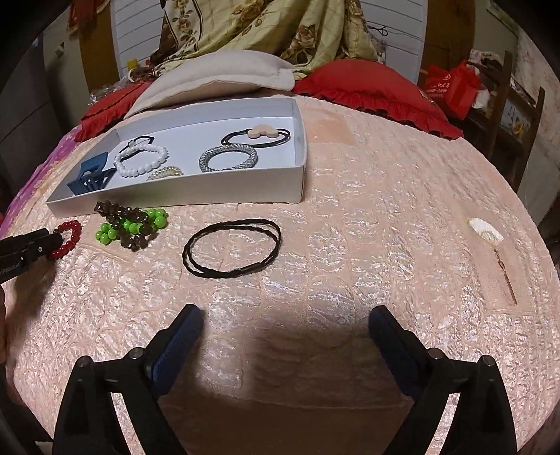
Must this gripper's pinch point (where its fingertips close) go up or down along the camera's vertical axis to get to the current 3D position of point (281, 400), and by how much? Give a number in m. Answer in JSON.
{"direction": "down", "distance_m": 0.037}

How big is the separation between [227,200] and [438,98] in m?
1.113

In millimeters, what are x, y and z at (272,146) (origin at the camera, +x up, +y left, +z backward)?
(114, 11, -224)

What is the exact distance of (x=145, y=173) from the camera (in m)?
0.203

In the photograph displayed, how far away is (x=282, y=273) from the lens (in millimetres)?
130

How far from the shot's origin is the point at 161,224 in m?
0.151

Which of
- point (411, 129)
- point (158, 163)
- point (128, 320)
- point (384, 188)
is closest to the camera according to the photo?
point (128, 320)

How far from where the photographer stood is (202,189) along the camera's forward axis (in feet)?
0.504

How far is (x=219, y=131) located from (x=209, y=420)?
309 mm

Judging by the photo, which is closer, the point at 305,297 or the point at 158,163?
the point at 305,297

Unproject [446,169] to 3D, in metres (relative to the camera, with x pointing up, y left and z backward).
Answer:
(0.109, -0.228, -0.220)

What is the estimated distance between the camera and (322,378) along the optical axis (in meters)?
0.093

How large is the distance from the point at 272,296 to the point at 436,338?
0.106 metres

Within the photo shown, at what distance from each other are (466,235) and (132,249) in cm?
29.2

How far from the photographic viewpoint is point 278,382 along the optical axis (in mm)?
92

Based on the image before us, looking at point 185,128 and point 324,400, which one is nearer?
point 324,400

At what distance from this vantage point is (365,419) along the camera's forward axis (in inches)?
3.02

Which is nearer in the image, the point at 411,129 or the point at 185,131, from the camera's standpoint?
the point at 185,131

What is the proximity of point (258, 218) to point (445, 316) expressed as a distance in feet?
0.491

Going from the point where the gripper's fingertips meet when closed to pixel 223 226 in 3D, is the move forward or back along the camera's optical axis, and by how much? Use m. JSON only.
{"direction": "forward", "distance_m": 0.023}

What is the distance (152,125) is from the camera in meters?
0.277

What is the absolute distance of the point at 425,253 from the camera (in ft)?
0.448

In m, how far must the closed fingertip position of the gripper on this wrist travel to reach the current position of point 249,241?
0.049

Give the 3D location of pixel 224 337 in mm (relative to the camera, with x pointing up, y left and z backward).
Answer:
(-48, 31, -106)

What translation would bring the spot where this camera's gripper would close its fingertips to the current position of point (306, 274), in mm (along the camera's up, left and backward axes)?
(21, -14, 0)

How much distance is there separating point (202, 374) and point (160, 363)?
39mm

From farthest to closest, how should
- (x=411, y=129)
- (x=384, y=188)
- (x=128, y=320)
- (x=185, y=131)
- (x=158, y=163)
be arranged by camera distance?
(x=411, y=129) > (x=185, y=131) > (x=158, y=163) > (x=384, y=188) > (x=128, y=320)
